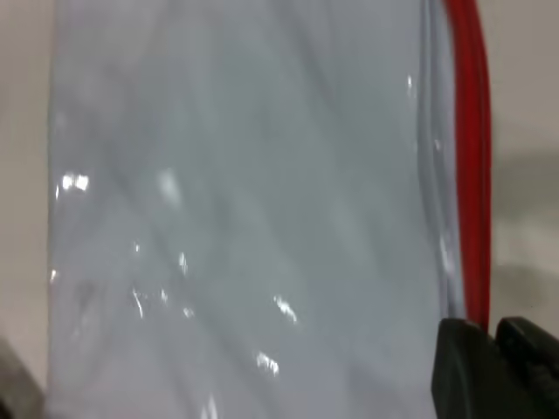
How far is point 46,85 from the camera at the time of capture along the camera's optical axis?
27.3 centimetres

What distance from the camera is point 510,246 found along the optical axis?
20.5cm

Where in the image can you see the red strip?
(472,175)

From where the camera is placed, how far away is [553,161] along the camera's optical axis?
19.9cm

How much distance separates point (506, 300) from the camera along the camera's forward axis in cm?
20.6

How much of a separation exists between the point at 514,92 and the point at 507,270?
0.068 meters

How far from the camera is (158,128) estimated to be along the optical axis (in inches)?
10.00

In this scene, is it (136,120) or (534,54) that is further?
(136,120)

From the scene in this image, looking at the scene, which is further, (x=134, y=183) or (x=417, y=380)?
(x=134, y=183)

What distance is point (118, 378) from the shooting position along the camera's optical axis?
268mm

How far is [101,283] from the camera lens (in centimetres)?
27.0

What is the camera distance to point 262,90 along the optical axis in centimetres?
23.5

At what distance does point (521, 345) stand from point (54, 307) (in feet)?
0.773

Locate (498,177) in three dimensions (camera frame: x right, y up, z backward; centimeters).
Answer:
(8.5, 1.4, -20.5)

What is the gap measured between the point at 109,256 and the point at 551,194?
19.9 cm

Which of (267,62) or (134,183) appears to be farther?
(134,183)

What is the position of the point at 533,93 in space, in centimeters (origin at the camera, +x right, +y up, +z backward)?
(9.6, 4.5, -20.0)

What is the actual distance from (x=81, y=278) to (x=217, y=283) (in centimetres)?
7.6
